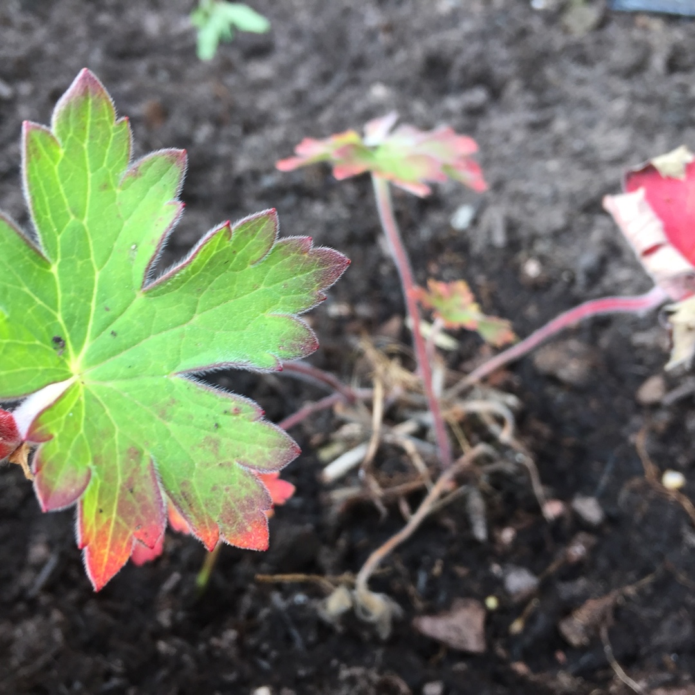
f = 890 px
distance from camera to the pink stem at pixel (411,311)? A rough figure will do.
Answer: 21 centimeters
What is the distance between the camera and the small stone in soil at pixel (457,626)? A rough figure will do.
Answer: 20 centimeters
